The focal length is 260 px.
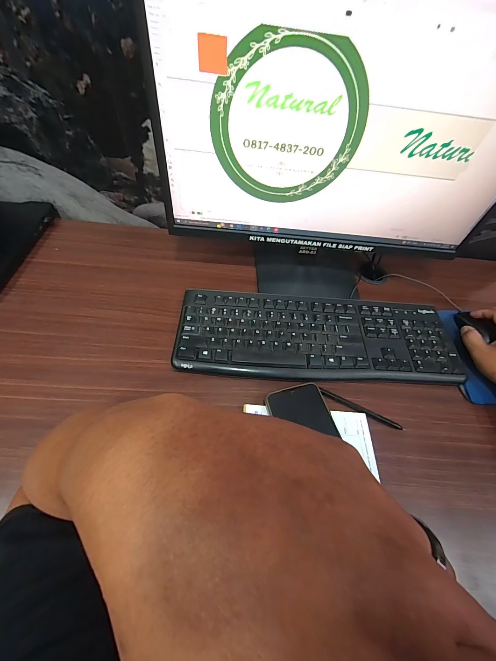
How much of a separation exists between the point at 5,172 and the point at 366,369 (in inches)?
29.29

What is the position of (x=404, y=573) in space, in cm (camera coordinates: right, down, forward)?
(3.9, 6.1, 6.7)

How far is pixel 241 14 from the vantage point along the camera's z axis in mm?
252

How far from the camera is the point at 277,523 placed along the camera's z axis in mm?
71

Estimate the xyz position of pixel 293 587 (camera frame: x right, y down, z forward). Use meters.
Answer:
(0.010, 0.060, 0.062)

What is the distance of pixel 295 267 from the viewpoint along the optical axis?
1.702 ft

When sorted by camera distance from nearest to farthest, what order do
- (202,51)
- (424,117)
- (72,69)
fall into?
(202,51) → (424,117) → (72,69)

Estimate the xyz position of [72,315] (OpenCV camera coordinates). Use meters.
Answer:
(-0.278, -0.024, 0.419)

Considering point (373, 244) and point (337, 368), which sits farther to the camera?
point (373, 244)

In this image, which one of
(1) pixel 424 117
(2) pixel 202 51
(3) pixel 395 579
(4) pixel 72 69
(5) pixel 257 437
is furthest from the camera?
(4) pixel 72 69

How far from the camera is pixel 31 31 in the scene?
35.4 centimetres

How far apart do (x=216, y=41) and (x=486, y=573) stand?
2.040ft

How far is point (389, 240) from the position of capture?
450 millimetres

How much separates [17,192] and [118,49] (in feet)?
1.171

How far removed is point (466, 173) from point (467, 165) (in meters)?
0.012

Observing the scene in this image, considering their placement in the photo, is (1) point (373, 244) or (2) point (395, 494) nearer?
(2) point (395, 494)

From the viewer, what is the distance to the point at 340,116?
1.026 feet

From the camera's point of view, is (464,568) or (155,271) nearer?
(464,568)

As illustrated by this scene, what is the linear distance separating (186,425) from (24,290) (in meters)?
0.507

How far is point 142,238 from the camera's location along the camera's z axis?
21.57 inches

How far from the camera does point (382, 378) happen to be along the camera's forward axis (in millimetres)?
393

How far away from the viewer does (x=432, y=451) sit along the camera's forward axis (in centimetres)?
35.5

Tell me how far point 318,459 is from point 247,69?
1.233 feet
